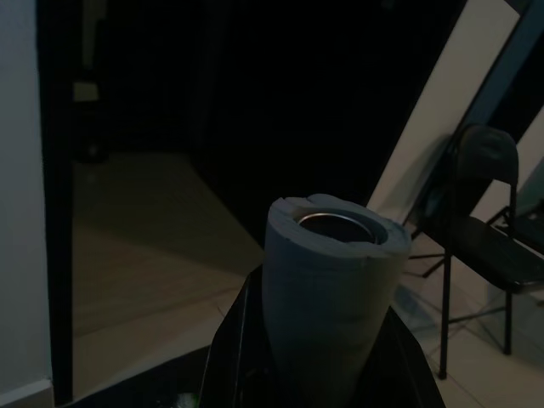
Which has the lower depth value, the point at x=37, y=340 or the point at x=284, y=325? The point at x=284, y=325
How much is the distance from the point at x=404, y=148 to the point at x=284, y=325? 0.949 m
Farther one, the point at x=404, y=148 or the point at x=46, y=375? The point at x=404, y=148
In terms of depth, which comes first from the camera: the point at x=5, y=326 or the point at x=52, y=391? The point at x=5, y=326
